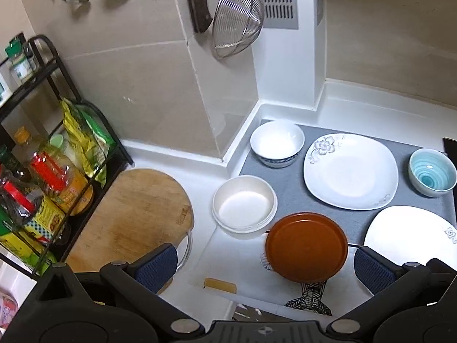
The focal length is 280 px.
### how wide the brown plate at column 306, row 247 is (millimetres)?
Roughly 152 millimetres

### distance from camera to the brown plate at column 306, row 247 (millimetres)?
Roughly 501 millimetres

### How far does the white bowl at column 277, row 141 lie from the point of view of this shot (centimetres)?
Roughly 61.2 centimetres

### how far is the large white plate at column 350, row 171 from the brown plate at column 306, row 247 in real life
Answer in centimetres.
Roughly 20.4 centimetres

